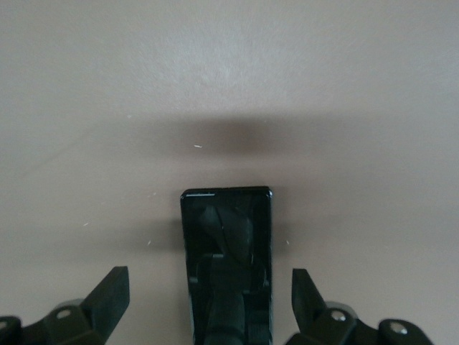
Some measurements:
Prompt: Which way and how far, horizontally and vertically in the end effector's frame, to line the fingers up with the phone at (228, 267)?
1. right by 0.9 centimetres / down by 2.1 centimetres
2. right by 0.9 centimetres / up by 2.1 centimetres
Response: 1

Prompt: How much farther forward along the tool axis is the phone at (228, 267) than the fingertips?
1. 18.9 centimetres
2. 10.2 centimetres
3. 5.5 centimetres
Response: 3

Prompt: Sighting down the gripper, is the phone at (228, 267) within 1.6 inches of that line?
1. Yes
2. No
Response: 1

